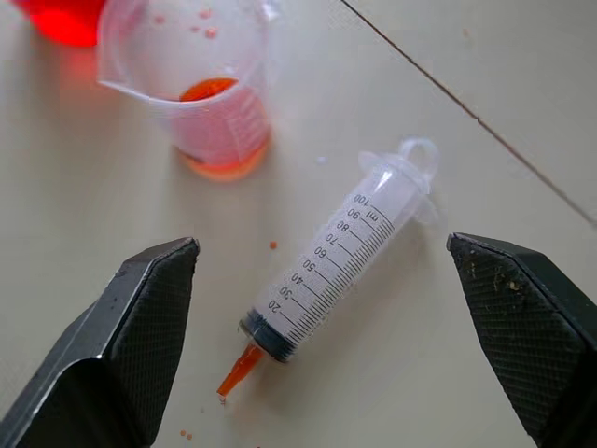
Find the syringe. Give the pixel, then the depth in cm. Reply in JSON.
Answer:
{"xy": [330, 265], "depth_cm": 20.3}

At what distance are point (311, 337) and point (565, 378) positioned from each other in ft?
0.557

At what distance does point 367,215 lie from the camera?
0.688ft

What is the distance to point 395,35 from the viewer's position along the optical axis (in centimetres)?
26.7

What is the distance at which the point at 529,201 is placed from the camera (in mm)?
243

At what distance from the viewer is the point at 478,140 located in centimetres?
25.0

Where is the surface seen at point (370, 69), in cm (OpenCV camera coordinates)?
(5.4, -11.0, 26.1)

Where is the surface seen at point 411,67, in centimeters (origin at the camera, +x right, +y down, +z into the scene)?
(8.3, -11.1, 26.2)

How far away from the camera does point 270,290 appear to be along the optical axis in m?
0.209

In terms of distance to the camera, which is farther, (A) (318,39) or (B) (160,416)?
(A) (318,39)

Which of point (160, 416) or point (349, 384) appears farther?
point (349, 384)

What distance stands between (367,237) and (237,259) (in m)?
0.083

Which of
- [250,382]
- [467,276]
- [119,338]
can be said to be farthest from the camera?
[250,382]

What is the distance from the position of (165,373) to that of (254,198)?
176mm

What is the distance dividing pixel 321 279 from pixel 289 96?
13.1 cm

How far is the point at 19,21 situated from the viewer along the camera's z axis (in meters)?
0.269

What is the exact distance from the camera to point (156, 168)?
24.9cm

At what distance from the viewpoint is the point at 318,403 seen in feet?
0.701
